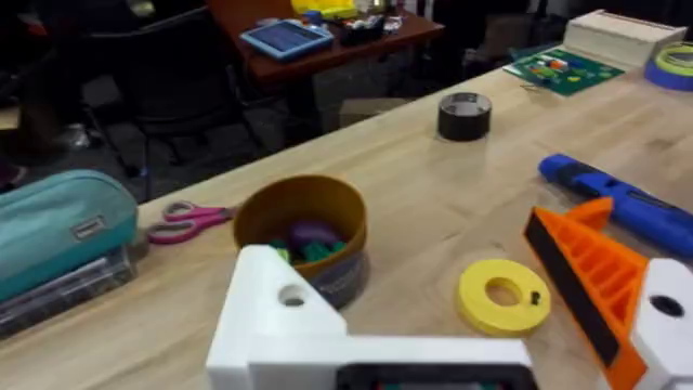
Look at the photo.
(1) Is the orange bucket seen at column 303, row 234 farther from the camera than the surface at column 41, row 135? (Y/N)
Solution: N
